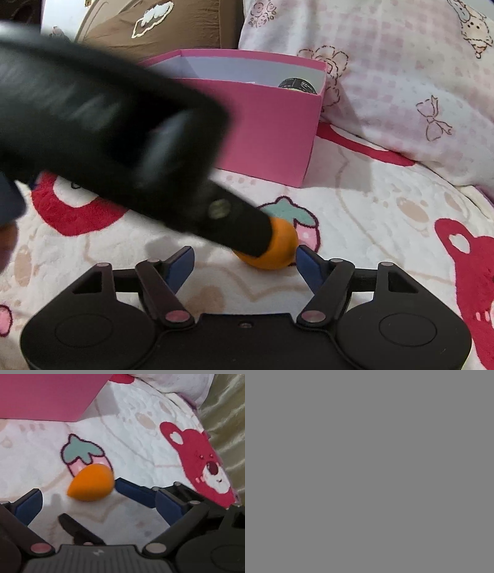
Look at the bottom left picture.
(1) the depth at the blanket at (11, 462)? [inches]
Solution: approx. 7 in
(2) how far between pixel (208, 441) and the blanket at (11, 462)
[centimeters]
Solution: approx. 44 cm
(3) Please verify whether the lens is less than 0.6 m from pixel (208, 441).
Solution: yes
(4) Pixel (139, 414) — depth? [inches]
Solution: approx. 14 in
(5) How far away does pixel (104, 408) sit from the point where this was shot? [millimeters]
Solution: approx. 302 mm
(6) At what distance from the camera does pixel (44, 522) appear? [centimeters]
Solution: approx. 18 cm
